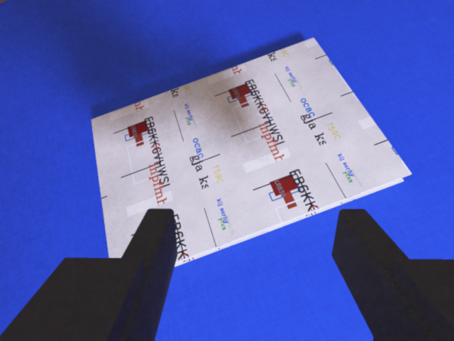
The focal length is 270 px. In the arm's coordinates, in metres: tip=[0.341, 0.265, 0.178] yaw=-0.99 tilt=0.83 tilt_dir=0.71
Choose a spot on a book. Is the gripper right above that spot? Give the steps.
Book: at (240, 153)
Going straight down, the gripper lands at: (261, 256)
Gap right in the picture ≈ -0.012 m
Gap up in the picture ≈ 0.071 m
Picture right, in the arm's axes = (cos(yaw), sin(yaw)) = (cos(-0.99), sin(-0.99)) = (0.549, -0.836)
Picture up, in the arm's axes = (-sin(yaw), cos(yaw)) = (0.836, 0.549)
Move = gap right × picture right + gap up × picture up = -0.012 × (0.549, -0.836) + 0.071 × (0.836, 0.549) = (0.053, 0.049) m
Target = tip + move = (0.341, 0.265) + (0.053, 0.049) = (0.394, 0.314) m
Length of the move = √(0.053² + 0.049²) = 0.072 m
Lined up (within 0.02 m)? 0.072 ≥ 0.02, so no
